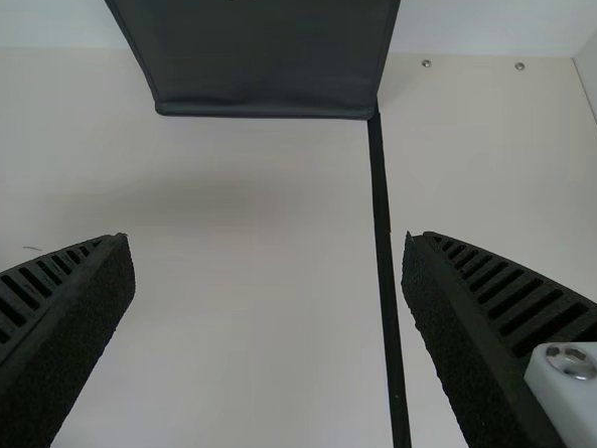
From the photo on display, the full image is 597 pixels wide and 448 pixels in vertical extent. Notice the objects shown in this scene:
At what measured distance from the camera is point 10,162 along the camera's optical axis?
50.1 cm

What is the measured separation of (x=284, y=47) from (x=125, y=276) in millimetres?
396

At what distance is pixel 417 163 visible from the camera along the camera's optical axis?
510 millimetres

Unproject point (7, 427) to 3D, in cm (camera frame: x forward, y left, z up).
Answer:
(6.4, 4.7, -3.3)

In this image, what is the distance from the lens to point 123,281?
0.109m

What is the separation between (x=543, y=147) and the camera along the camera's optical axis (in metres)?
0.524

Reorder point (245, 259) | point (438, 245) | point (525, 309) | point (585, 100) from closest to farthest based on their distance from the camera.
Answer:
point (525, 309), point (438, 245), point (245, 259), point (585, 100)

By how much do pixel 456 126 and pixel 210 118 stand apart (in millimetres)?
334

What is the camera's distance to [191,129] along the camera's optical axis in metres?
0.526

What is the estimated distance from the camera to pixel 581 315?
77 mm

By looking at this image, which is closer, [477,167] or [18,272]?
[18,272]

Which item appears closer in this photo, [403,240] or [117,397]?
[117,397]

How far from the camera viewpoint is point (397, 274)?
0.450 m

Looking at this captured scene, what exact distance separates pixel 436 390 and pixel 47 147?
1.808 feet

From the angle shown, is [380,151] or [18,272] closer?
[18,272]

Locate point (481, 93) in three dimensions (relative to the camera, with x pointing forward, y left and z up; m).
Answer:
(0.560, -0.262, 0.187)

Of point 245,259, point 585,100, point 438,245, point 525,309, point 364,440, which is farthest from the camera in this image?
point 585,100

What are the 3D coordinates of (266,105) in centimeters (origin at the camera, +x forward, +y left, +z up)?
(52.5, 4.3, 15.8)

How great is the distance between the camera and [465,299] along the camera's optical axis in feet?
0.280

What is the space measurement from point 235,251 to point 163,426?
19.0cm

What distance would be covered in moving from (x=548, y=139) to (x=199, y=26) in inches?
18.38

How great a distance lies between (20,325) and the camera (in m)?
0.077

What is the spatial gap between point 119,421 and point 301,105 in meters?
0.419
